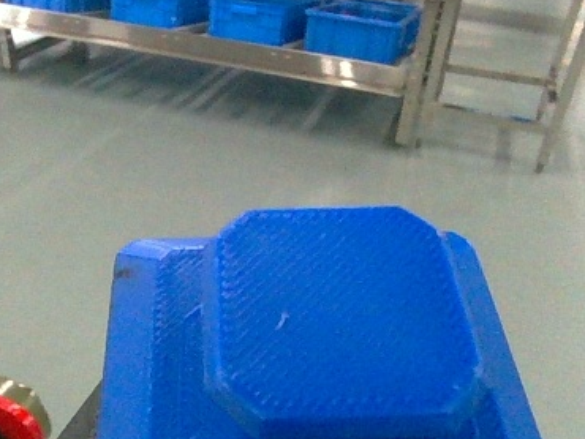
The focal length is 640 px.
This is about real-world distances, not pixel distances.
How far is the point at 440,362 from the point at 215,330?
2.2 centimetres

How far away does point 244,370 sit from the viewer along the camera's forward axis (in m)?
0.061

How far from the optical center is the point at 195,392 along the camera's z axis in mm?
66

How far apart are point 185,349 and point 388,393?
0.022 metres

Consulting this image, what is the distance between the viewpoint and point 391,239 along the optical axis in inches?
2.91

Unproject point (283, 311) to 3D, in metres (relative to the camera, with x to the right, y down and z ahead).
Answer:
(-0.001, 0.010, 0.066)

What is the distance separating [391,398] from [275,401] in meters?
0.011

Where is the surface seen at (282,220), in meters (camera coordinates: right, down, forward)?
(-0.001, 0.000, 0.074)

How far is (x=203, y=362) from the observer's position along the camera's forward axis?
0.062m

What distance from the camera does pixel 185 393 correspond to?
0.215 ft

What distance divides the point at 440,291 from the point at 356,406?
1.7cm

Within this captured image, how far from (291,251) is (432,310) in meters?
0.016

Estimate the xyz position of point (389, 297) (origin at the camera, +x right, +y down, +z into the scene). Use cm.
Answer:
(1.0, 0.8, 6.9)

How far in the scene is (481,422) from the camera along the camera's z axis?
0.224ft

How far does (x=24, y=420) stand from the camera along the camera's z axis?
1.258 ft

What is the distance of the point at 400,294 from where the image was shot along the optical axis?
2.72 inches

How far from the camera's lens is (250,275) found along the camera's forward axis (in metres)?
0.068

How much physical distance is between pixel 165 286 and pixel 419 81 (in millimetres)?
2530
